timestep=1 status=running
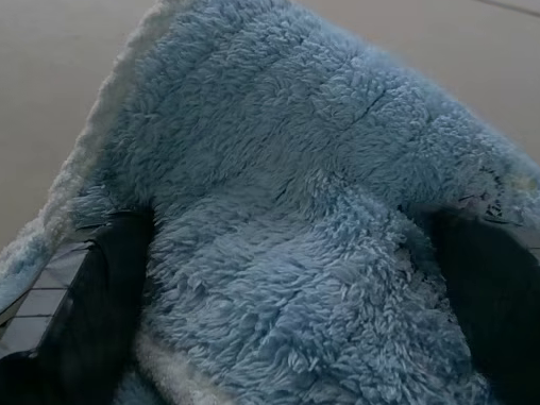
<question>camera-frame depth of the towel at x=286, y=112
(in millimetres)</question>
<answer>94</answer>
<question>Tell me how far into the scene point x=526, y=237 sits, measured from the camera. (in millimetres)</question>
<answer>77</answer>
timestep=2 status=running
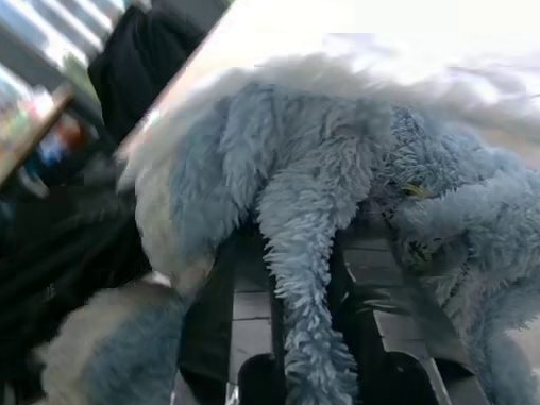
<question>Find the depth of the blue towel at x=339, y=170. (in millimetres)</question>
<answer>75</answer>
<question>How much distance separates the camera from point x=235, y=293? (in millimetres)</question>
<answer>63</answer>
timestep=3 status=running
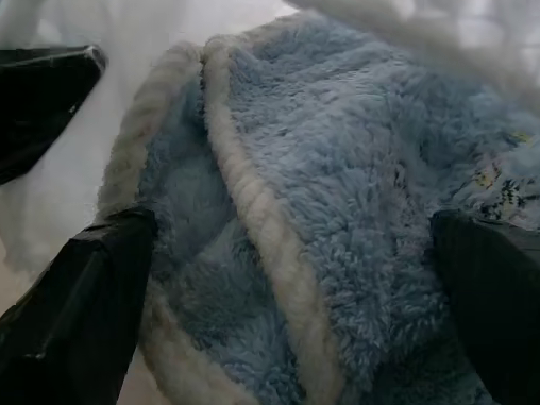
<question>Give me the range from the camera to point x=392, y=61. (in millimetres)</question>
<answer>106</answer>
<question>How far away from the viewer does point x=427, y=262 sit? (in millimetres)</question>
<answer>90</answer>
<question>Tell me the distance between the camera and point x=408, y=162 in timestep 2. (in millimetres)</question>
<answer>82</answer>
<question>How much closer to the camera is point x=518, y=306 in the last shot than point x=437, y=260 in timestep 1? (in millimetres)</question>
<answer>25</answer>
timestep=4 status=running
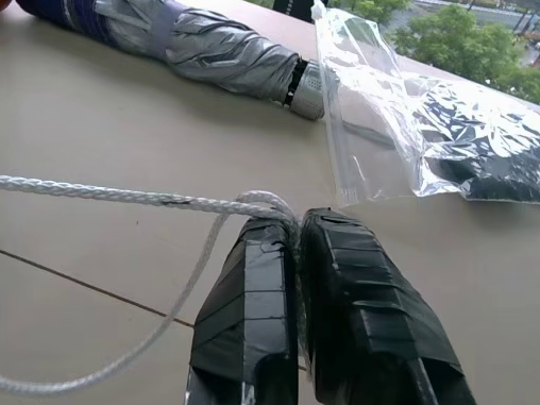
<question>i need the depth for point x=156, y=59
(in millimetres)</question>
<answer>294</answer>
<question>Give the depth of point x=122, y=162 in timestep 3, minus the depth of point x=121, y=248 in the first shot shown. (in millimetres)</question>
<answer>23</answer>
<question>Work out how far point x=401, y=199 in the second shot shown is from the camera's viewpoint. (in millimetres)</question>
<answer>82</answer>
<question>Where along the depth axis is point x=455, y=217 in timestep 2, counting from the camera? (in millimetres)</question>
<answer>79</answer>
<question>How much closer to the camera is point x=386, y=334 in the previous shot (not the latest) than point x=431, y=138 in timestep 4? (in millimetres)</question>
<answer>185</answer>
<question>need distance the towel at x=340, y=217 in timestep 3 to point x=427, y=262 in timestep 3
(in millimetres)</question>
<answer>24</answer>
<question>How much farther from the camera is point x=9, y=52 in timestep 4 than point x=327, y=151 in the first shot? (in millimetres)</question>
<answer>169</answer>
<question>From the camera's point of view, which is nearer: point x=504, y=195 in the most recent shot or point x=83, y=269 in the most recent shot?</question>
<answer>point x=83, y=269 in the most recent shot</answer>
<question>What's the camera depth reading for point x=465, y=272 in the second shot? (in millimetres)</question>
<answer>81</answer>
